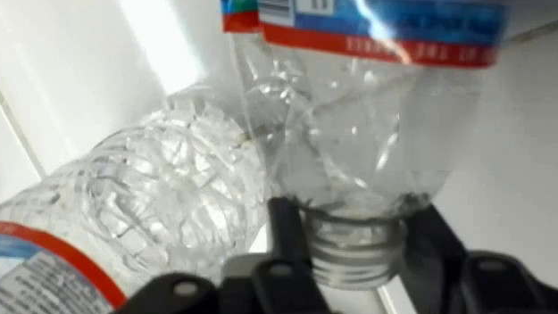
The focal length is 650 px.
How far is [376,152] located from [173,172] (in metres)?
0.075

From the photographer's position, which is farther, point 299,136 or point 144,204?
point 144,204

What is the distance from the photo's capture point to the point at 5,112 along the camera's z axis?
260 millimetres

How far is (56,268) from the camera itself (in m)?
0.142

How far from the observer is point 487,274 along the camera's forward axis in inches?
5.01

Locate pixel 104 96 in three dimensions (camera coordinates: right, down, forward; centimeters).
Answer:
(-6.6, -2.3, 24.4)

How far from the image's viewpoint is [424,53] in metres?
0.128

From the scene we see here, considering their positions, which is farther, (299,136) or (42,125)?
(42,125)

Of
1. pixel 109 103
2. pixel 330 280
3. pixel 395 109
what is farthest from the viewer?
pixel 109 103

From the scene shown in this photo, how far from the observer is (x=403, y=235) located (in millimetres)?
159

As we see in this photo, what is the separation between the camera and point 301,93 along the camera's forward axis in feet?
0.465

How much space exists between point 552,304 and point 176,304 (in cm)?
6.9

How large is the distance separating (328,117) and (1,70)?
0.547ft

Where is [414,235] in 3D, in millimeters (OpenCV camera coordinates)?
(32, 18, 156)

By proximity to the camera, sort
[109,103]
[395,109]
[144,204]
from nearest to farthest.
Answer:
1. [395,109]
2. [144,204]
3. [109,103]

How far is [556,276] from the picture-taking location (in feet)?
0.724

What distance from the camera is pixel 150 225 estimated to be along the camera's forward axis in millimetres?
173

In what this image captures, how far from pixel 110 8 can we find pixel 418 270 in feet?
0.472

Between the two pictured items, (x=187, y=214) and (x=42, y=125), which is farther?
(x=42, y=125)

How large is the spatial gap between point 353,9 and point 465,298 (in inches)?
2.32

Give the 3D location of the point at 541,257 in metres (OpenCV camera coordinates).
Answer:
(0.085, 0.033, 0.220)

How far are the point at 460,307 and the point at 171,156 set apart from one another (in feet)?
0.326

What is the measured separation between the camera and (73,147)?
256mm
